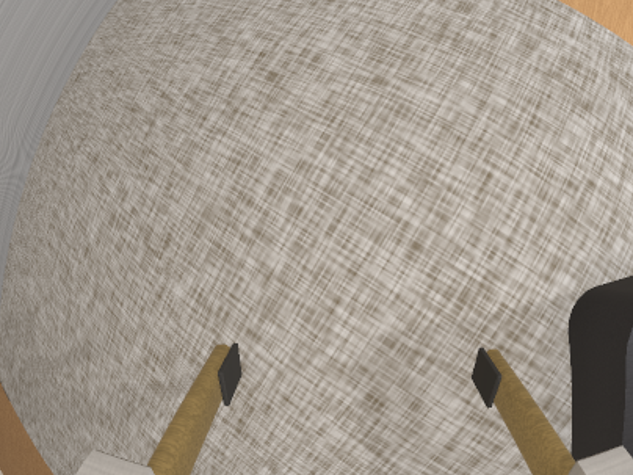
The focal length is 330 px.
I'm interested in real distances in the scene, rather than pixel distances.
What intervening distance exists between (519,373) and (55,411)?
56.9cm

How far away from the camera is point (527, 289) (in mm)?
178

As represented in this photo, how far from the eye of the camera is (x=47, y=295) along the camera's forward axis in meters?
0.34

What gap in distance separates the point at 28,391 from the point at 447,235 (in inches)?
25.61

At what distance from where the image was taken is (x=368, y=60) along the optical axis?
0.737 ft

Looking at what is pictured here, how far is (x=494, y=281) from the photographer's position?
18.6cm

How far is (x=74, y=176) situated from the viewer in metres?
0.34

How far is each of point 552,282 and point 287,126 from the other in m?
0.21

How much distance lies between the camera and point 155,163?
0.930 ft

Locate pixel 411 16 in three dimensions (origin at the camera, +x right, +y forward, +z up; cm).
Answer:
(7.0, 21.7, 17.6)

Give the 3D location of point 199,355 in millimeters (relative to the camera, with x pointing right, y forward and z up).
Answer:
(-97, 251, -94)

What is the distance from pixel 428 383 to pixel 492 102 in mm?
194

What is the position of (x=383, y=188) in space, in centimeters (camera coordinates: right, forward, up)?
(4.3, 21.4, 3.2)

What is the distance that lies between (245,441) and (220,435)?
0.03 metres

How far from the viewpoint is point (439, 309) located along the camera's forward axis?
19.6 centimetres

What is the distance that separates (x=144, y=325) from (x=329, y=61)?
0.901ft

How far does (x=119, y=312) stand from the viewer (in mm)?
287

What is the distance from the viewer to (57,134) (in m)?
0.37
